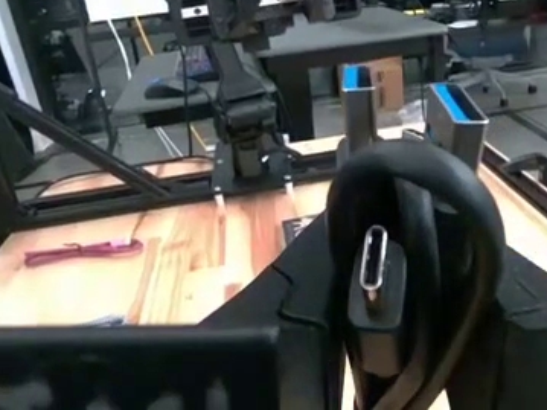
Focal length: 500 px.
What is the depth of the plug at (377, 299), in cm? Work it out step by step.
Real size ≈ 2.4 cm
Edges: (377, 226), (377, 375)
Apparent size = 375 − 226 = 149 px
Depth = focal length × real size ÷ apparent size = 500 × 2.4 ÷ 149 = 8.1 cm
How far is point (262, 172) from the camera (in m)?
0.767
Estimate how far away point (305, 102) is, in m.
1.148
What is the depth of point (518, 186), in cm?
69.0
